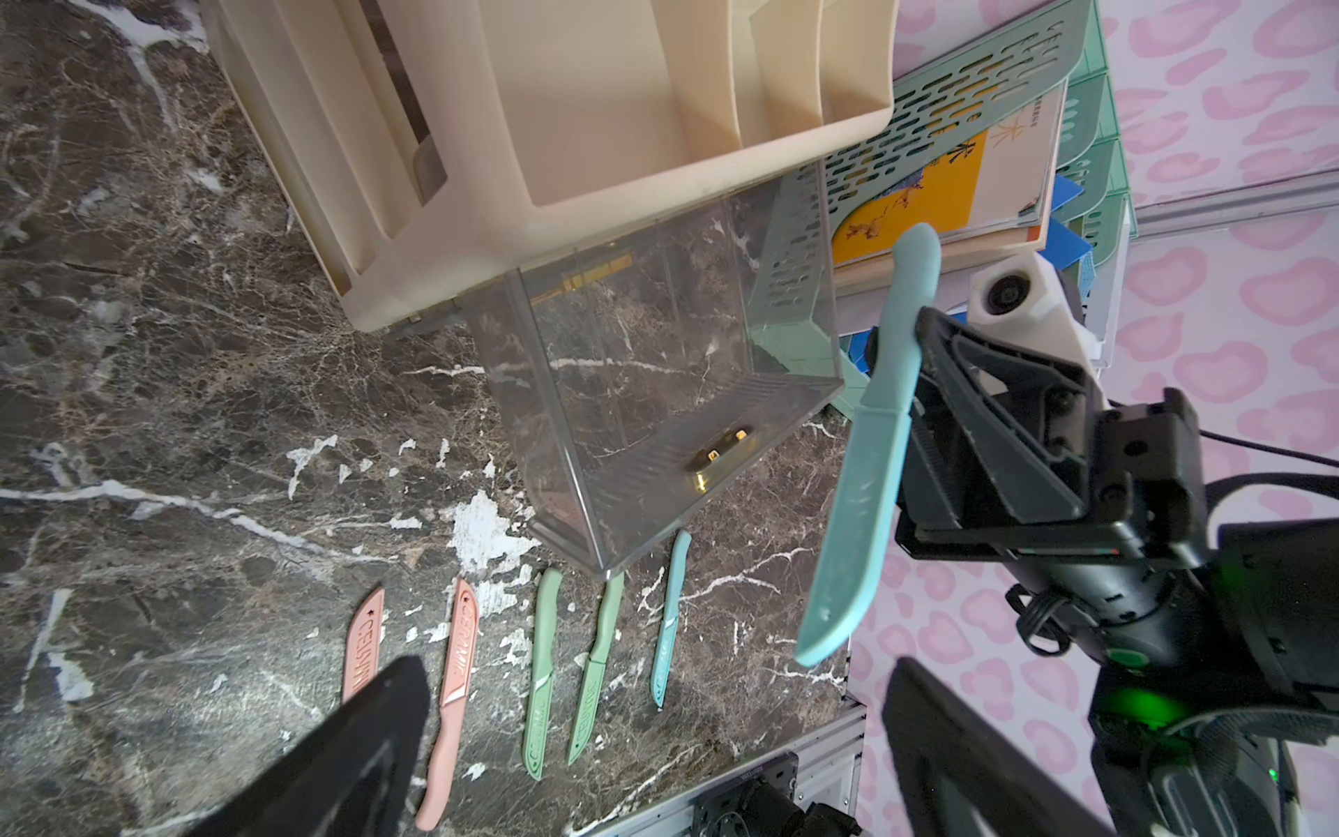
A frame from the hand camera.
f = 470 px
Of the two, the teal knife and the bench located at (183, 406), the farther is the bench.
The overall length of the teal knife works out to 0.155 m.
